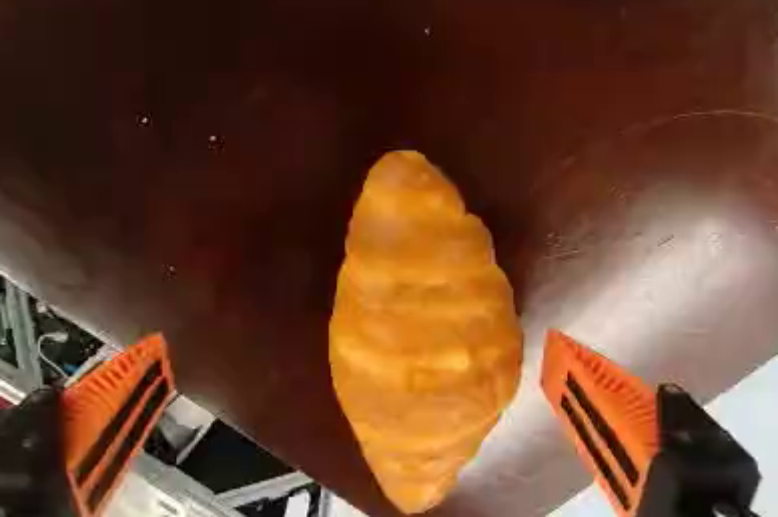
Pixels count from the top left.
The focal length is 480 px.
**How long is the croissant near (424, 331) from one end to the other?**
10.3 centimeters

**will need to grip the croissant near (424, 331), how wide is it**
6.6 centimeters

